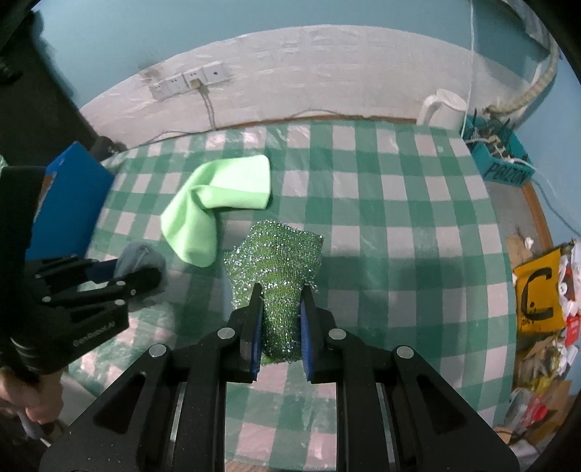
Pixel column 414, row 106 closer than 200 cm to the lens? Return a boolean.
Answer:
true
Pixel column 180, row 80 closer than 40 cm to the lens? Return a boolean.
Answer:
false
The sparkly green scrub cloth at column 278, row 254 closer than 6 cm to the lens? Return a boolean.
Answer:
false
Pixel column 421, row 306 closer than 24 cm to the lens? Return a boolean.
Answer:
true
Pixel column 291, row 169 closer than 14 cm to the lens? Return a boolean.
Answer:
false
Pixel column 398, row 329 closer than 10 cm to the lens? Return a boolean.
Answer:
false
